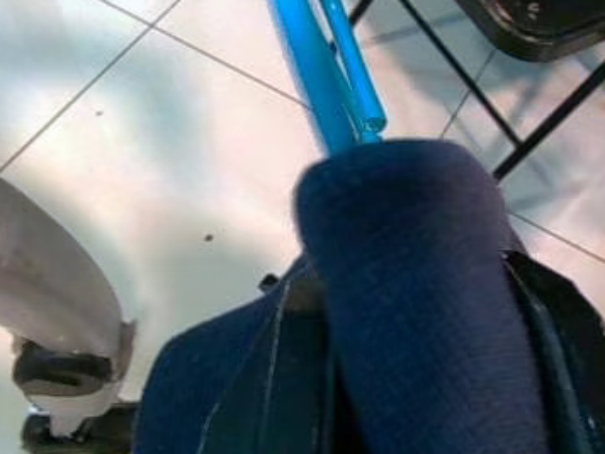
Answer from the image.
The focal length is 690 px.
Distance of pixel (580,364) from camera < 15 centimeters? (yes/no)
yes
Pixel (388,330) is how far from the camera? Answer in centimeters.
Pixel (388,330) appears at a camera distance of 7.2 centimeters.
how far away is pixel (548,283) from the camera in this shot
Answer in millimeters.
From the lens, pixel (548,283) is about 85 millimeters away.
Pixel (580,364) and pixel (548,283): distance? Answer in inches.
The vector from pixel (580,364) to pixel (548,283) has a length of 0.6 inches.
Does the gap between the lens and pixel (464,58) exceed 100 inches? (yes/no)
no
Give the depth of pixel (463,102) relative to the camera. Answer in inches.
Relative to the camera, pixel (463,102) sits at a depth of 43.5 inches.
